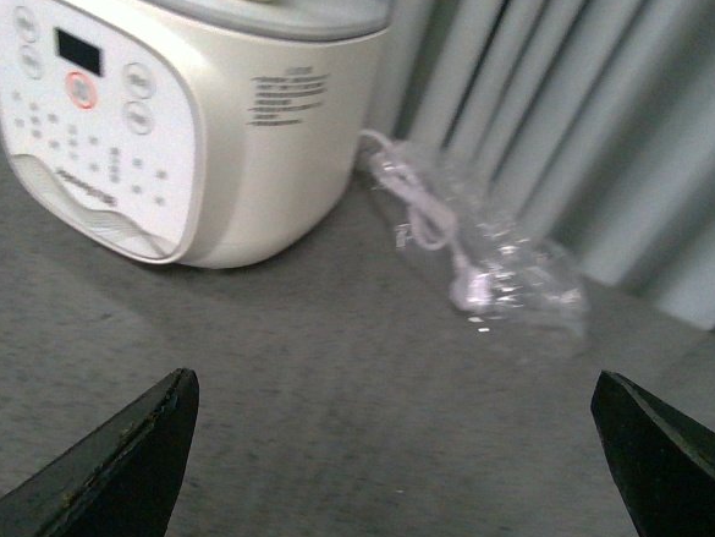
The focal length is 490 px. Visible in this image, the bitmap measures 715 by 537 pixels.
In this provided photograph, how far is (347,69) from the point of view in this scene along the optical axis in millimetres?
282

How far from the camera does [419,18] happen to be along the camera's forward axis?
1.408ft

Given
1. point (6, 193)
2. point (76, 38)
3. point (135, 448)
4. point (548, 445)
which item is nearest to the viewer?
point (135, 448)

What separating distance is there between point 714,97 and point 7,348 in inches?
20.33

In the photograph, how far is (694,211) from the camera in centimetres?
45.1

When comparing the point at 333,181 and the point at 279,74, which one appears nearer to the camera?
the point at 279,74

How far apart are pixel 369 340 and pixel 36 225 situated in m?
0.240

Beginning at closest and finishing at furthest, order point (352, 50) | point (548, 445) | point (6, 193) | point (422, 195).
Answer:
point (352, 50), point (548, 445), point (6, 193), point (422, 195)

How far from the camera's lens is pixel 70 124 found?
0.857 feet

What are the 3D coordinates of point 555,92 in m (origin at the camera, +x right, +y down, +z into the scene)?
(0.169, -0.151, 0.420)

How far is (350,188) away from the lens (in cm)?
49.1

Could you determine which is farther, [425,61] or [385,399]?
[425,61]

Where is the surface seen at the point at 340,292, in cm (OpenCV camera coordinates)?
(-1.3, 1.8, 36.3)

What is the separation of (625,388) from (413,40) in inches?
16.46

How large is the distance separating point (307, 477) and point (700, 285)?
0.433 metres

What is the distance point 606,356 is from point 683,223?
0.543 ft

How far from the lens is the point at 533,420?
31.8 cm

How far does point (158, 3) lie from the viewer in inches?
8.65

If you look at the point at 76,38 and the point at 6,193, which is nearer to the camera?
the point at 76,38

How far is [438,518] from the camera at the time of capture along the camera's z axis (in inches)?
9.60

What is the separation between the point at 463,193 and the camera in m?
0.445

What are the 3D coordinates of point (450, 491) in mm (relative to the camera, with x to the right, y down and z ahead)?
(50, 119, 259)
